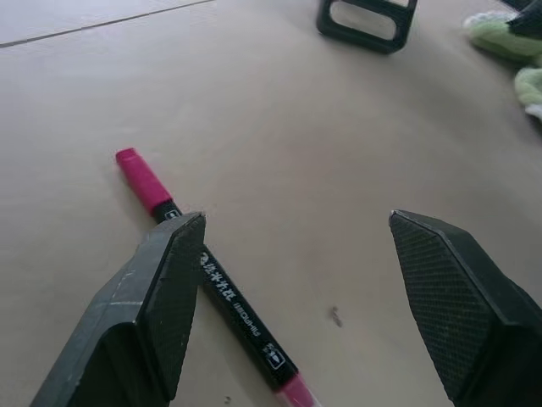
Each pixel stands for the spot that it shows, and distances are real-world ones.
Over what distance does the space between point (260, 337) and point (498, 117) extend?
268mm

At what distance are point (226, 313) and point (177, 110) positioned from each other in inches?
4.33

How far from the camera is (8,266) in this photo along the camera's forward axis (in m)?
0.11

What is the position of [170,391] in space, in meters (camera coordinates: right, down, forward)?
(-0.021, 0.038, 0.068)

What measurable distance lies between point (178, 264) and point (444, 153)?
20.5cm

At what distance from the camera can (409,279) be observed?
0.09 metres

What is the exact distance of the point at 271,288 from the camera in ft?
0.45

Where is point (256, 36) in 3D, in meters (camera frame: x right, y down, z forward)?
(-0.012, -0.124, 0.240)

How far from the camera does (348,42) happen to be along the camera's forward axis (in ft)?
0.90

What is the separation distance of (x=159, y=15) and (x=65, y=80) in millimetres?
90

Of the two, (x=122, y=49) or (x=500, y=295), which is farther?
(x=122, y=49)

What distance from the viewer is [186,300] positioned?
79 mm

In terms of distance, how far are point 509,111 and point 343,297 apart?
24.9cm

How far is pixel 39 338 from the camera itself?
0.10 m

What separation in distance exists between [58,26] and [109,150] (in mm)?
99

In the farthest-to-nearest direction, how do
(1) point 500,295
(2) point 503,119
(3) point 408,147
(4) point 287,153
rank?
(2) point 503,119 > (3) point 408,147 > (4) point 287,153 > (1) point 500,295

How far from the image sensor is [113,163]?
0.491ft

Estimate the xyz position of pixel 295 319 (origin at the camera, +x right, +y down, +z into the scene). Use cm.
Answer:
(0.9, 4.4, 13.3)

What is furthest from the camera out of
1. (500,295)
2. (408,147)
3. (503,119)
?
(503,119)

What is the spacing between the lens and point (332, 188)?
0.18 meters

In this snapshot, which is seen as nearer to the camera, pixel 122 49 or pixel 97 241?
pixel 97 241

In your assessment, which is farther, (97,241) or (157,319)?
(97,241)

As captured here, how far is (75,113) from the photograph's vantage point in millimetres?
158
